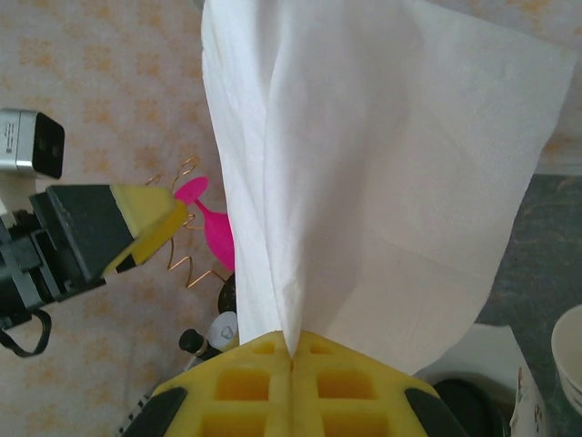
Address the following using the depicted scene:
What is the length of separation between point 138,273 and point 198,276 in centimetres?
14.2

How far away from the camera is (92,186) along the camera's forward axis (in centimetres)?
20.8

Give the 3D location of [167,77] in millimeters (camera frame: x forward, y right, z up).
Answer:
(734, -264, 286)

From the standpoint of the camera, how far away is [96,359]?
27.73 inches

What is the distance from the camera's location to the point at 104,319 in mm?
706

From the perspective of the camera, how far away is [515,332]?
47.6 cm

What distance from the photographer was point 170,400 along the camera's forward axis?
60 mm

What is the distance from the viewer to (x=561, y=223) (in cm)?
53.6

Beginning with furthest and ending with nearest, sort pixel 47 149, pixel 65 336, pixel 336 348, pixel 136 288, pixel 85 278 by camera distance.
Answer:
1. pixel 136 288
2. pixel 65 336
3. pixel 47 149
4. pixel 85 278
5. pixel 336 348

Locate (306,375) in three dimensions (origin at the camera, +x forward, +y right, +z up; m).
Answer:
(0.068, 0.002, -0.031)

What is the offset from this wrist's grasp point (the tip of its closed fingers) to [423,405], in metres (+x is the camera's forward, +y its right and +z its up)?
(-0.035, 0.021, 0.004)

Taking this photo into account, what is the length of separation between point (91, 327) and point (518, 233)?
78.9cm

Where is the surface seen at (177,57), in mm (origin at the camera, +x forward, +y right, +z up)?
(743, -246, 331)

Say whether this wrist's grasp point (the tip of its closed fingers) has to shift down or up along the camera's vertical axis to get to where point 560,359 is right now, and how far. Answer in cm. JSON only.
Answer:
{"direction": "down", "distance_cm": 8.3}

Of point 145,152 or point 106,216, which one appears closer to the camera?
point 106,216

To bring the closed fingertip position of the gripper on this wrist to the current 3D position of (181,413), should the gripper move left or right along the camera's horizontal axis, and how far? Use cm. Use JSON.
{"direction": "left", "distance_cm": 1.8}

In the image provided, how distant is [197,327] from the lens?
0.856 m

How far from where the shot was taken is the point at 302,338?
0.085m

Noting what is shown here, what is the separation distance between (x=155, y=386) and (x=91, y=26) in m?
0.745

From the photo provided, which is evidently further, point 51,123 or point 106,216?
point 51,123

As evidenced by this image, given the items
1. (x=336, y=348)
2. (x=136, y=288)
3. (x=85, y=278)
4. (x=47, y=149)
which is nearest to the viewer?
(x=336, y=348)

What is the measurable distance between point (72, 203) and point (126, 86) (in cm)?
57.3

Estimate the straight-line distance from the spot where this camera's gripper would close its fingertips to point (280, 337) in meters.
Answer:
0.011

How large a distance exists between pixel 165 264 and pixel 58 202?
609 mm

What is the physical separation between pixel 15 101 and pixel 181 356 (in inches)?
23.98

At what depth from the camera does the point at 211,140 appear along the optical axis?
0.820 meters

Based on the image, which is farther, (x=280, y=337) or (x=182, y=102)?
(x=182, y=102)
